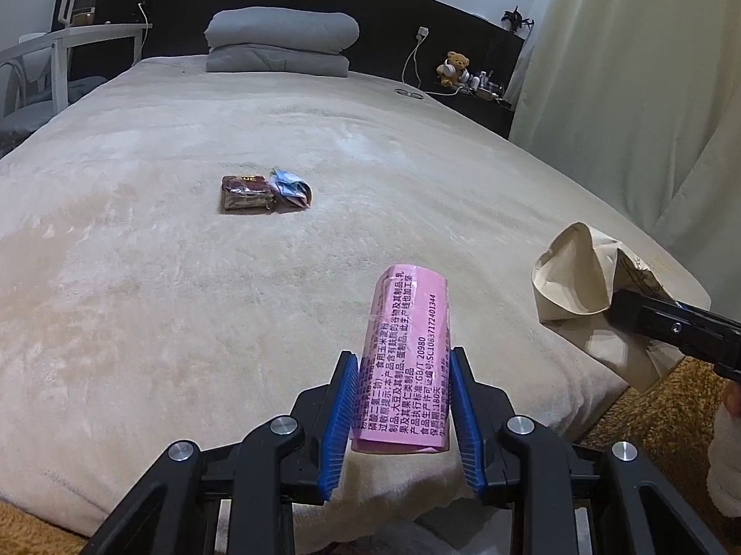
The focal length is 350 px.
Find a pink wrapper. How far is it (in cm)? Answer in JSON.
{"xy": [406, 362], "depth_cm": 10.2}
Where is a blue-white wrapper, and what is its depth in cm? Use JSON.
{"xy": [289, 186], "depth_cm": 33.7}
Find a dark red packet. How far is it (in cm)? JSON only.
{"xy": [245, 193], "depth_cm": 31.4}
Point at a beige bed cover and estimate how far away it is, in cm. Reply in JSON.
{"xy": [176, 261], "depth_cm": 24.8}
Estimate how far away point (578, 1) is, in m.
1.36
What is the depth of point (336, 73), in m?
1.33
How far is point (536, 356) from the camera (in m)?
0.30
